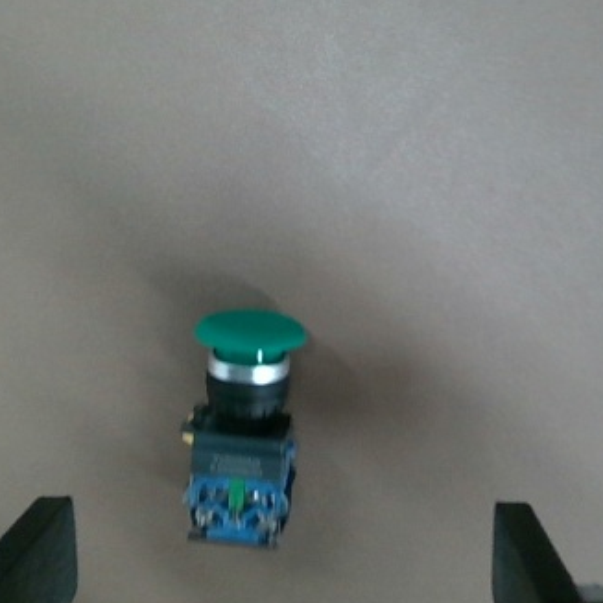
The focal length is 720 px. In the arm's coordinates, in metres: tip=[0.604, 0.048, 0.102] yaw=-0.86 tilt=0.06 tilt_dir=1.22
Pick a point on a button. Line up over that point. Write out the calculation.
Button: pixel (246, 425)
Spot straight below the gripper: (315, 401)
Gap right in the picture ≈ -0.023 m
Gap up in the picture ≈ -0.002 m
Picture right, in the arm's axes = (cos(yaw), sin(yaw)) = (cos(-0.86), sin(-0.86)) = (0.652, -0.758)
Picture up, in the arm's axes = (-sin(yaw), cos(yaw)) = (0.758, 0.652)
Move = gap right × picture right + gap up × picture up = -0.023 × (0.652, -0.758) + (-0.002) × (0.758, 0.652) = (-0.017, 0.016) m
Target = tip + move = (0.604, 0.048) + (-0.017, 0.016) = (0.587, 0.064) m
Length of the move = √((-0.017)² + 0.016²) = 0.023 m
Already lined up (within 0.02 m)? 0.023 ≥ 0.02, so no
